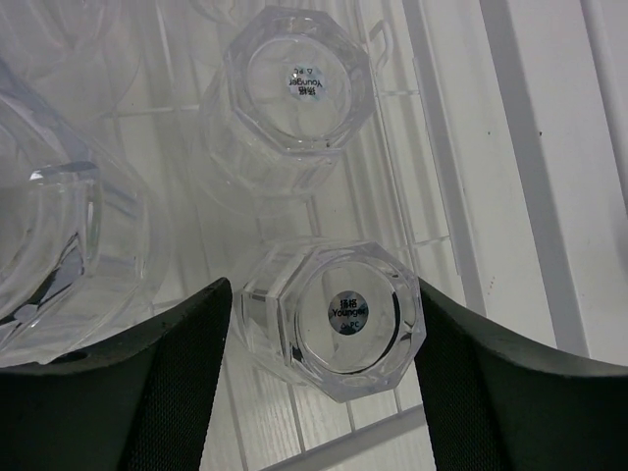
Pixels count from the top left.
Input: Compute the depth of pixel (52, 79) in camera coordinates. Round it.
Output: 19 cm
Input: Please tell me the depth of pixel (605, 340) as seen from the camera. Round it.
Output: 30 cm
Input: So how far away from us is pixel (198, 397) in this picture? Round it.
Output: 11 cm
Input: If I'm looking through this camera, how far away is pixel (439, 36)? Round it.
Output: 28 cm
Input: Kindly provide the distance between pixel (52, 79) and pixel (219, 448). Round it.
Output: 21 cm
Input: Estimate how far from the lens pixel (422, 211) is. Round it.
Output: 26 cm
